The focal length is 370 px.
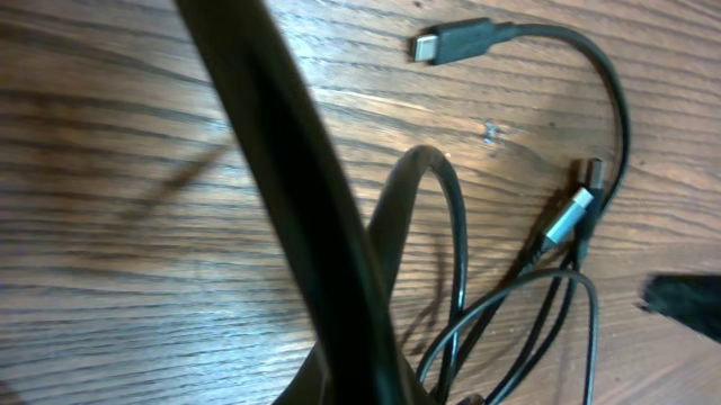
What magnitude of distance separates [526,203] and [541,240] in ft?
0.072

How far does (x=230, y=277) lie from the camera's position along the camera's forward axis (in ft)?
0.363

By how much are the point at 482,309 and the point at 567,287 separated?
69 mm

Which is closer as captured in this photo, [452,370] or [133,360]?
[133,360]

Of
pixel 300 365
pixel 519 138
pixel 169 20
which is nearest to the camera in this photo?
pixel 169 20

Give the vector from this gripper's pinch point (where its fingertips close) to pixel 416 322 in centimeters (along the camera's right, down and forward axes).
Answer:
(2.4, 1.6, 5.7)

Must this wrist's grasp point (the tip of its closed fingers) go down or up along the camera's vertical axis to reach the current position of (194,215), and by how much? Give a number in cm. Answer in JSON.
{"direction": "up", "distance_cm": 3.0}

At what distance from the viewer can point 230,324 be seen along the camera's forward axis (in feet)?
0.376

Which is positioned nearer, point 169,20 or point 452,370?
point 169,20

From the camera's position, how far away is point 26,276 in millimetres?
87

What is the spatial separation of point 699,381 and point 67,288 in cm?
50.2

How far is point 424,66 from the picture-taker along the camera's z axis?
123 mm

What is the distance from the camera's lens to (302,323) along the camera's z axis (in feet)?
0.416

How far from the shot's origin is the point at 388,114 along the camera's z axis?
0.121m

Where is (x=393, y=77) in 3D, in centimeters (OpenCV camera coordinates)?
(1.0, -4.1, 11.9)

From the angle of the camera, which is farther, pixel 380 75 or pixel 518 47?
pixel 518 47

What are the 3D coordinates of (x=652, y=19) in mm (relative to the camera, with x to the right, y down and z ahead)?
(141, -89, 175)

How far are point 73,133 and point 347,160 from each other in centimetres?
7.1

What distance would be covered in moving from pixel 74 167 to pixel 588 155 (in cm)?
20.3

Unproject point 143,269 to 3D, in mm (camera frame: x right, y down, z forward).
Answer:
(-59, 18, 99)

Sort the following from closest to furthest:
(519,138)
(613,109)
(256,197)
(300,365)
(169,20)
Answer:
(169,20), (256,197), (300,365), (519,138), (613,109)

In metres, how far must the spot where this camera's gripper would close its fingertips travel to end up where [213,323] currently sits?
0.048

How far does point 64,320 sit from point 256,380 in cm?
5.9

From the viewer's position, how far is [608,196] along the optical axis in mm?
196

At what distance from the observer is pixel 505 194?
0.158 metres

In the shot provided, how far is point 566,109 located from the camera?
0.162m

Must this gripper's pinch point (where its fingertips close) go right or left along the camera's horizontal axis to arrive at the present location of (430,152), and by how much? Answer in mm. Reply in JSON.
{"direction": "right", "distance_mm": 25}
